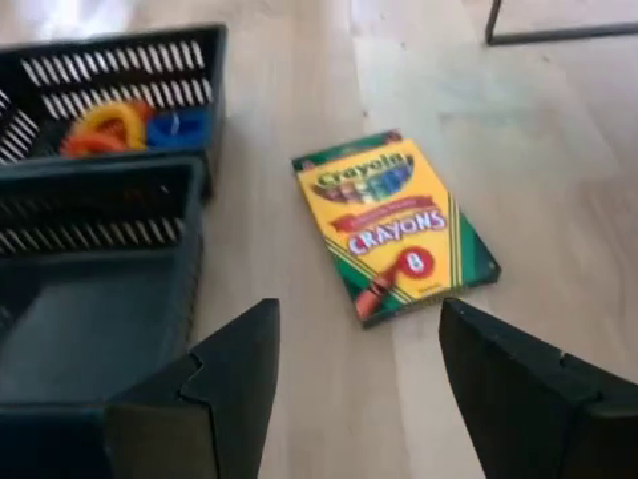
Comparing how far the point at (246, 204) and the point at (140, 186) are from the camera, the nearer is the point at (140, 186).
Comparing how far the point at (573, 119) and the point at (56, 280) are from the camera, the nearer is the point at (56, 280).
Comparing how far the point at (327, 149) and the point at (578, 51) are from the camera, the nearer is the point at (327, 149).
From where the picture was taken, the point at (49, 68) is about 27.8 cm away.
